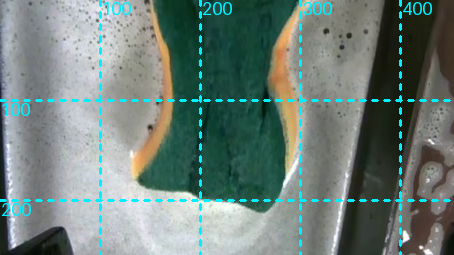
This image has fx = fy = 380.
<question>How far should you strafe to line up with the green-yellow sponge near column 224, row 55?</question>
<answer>Left: 0.6 inches</answer>
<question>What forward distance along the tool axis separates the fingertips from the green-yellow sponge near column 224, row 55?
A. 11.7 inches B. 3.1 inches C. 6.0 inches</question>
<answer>B</answer>
